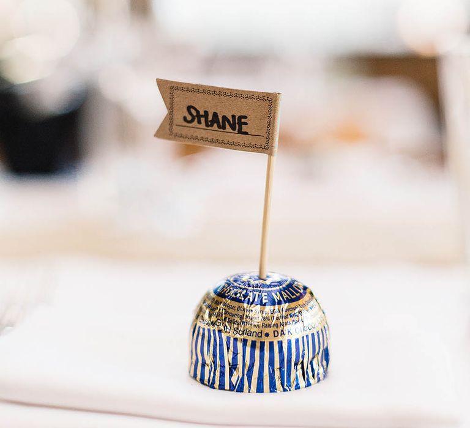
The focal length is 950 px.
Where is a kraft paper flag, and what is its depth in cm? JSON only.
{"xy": [220, 117], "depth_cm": 36.4}
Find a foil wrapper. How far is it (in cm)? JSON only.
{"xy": [259, 335], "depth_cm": 35.1}
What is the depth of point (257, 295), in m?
0.360
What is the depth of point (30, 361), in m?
0.368
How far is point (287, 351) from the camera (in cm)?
35.4
